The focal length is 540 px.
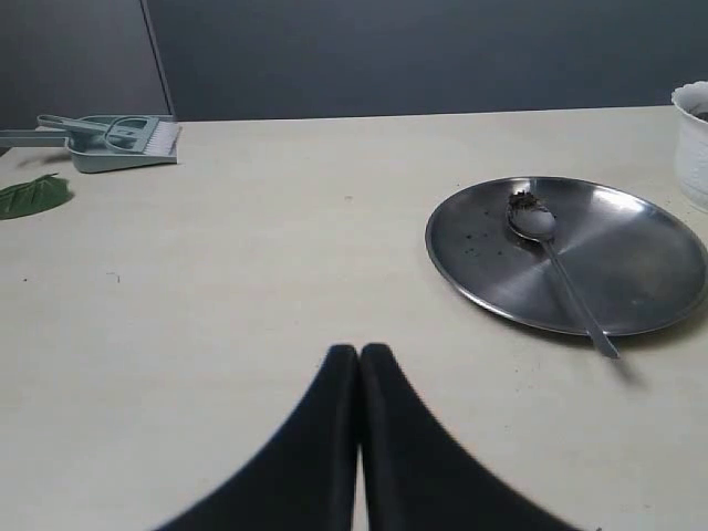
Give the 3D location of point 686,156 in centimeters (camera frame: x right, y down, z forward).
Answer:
(27.8, -7.0, 45.7)

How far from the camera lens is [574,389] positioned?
324 mm

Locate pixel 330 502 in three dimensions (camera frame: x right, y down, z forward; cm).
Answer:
(-0.3, 3.0, 6.3)

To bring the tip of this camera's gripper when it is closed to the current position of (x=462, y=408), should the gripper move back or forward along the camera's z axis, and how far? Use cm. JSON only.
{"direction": "forward", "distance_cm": 19.6}

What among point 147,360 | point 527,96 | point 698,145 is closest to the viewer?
point 147,360

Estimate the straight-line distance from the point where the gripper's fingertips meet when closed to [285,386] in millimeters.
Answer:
227

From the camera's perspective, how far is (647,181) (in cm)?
51.5

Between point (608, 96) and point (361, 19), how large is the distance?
448mm

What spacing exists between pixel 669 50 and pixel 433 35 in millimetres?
387

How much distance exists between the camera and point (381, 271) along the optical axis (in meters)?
0.424

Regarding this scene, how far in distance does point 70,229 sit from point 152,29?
1.905 feet

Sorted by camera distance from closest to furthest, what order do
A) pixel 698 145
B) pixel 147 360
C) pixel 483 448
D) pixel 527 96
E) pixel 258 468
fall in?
pixel 258 468 → pixel 483 448 → pixel 147 360 → pixel 698 145 → pixel 527 96

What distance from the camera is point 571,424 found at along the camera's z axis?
30.5cm

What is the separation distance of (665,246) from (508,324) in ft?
0.475

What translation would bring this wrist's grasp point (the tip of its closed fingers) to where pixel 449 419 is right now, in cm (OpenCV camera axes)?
(5.4, 7.0, 19.1)

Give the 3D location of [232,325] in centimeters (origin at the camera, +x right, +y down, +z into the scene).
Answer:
(-8.3, 6.0, 38.2)

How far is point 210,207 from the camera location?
51.4 cm

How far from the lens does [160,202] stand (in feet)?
1.718

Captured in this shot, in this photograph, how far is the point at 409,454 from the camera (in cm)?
7.5

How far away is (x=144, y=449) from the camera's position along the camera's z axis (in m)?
0.304

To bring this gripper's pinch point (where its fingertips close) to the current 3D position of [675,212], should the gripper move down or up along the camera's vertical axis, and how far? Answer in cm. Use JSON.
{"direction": "up", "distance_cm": 5.5}

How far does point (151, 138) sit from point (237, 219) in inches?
7.91

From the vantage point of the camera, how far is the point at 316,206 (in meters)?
0.507

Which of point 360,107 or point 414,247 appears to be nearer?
point 414,247

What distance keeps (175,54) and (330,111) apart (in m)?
0.290

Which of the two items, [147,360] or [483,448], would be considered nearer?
[483,448]

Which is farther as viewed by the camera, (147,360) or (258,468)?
(147,360)
